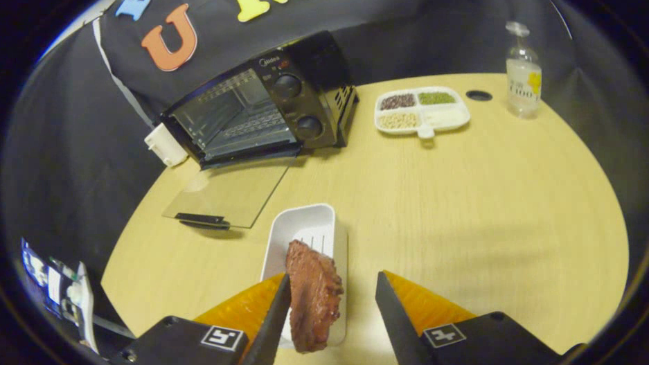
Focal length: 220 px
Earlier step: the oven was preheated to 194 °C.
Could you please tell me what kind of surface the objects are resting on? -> A light wood-grain table
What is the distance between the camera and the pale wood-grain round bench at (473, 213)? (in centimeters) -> 19.2
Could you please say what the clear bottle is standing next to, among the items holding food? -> The clear bottle is standing near the divided dish of beans and grains.
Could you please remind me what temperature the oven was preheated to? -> 194 °C
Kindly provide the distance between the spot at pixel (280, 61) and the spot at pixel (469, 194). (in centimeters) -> 29.5
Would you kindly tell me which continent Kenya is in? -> Kenya is in Africa.
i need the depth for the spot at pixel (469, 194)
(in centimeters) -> 21.0
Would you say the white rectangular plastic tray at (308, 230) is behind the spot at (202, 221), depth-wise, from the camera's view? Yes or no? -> No
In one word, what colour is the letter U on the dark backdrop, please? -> Orange
